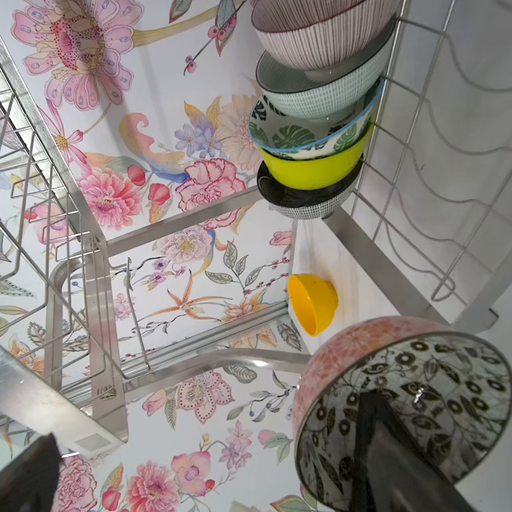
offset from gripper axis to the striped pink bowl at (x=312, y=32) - Right 7 cm and up 13 cm
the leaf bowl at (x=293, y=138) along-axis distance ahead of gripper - 25 cm
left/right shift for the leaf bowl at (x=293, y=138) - Right 8 cm
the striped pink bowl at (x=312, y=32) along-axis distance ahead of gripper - 20 cm
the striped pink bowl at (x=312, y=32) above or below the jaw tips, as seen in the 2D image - Above
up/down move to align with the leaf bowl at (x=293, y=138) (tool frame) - Up 6 cm
